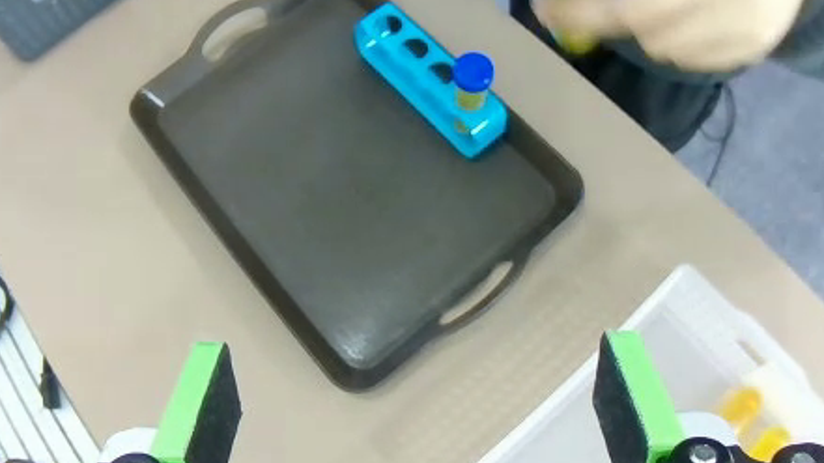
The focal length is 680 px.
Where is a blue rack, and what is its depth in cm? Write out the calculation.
Pixel: (395, 45)
Edge pixels: (363, 19), (496, 140)
Apparent size = sqrt((496 - 363)^2 + (140 - 19)^2) = 180 px
True size ≈ 17.6 cm
Depth = focal length * true size / apparent size = 680 * 17.6 / 180 = 66.5 cm
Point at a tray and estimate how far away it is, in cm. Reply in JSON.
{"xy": [374, 236], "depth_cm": 61.5}
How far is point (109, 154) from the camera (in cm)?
67.6
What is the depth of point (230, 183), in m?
0.648
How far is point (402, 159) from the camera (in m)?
0.646
